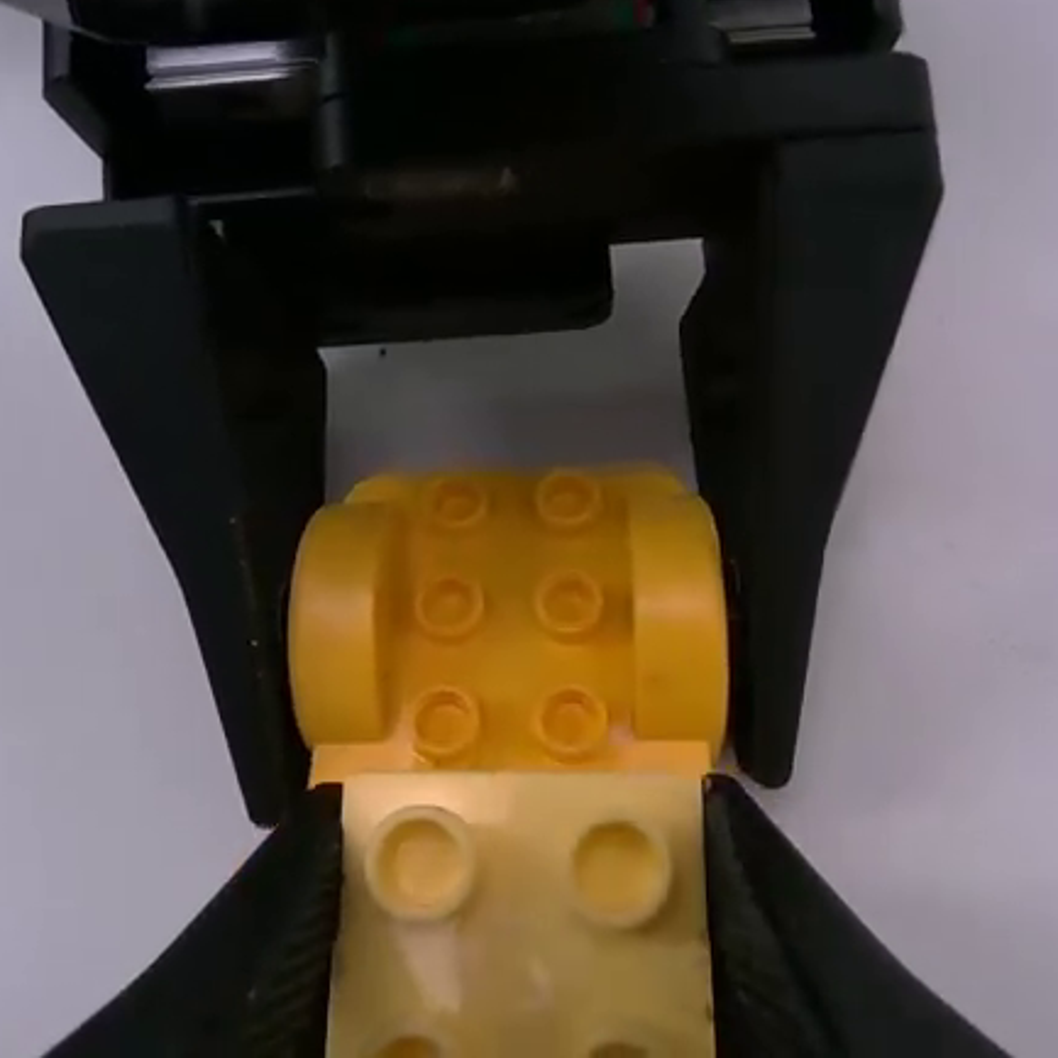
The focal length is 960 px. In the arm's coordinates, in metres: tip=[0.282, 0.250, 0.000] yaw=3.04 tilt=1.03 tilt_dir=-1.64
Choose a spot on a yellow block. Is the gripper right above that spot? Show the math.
Yellow block: pixel (524, 910)
Going straight down, the gripper lands at: (520, 834)
Gap right in the picture ≈ 0.001 m
Gap up in the picture ≈ -0.007 m
Picture right, in the arm's axes = (cos(yaw), sin(yaw)) = (cos(3.04), sin(3.04)) = (-0.995, 0.101)
Picture up, in the arm's axes = (-sin(yaw), cos(yaw)) = (-0.101, -0.995)
Move = gap right * picture right + gap up * picture up = 0.001 * (-0.995, 0.101) + (-0.007) * (-0.101, -0.995) = (0.000, 0.007) m
New position = tip + move = (0.282, 0.250) + (0.000, 0.007) = (0.282, 0.257) m
Length of the move = sqrt(0.000^2 + 0.007^2) = 0.007 m
Lined up (within 0.02 m)? 0.007 < 0.02, so yes
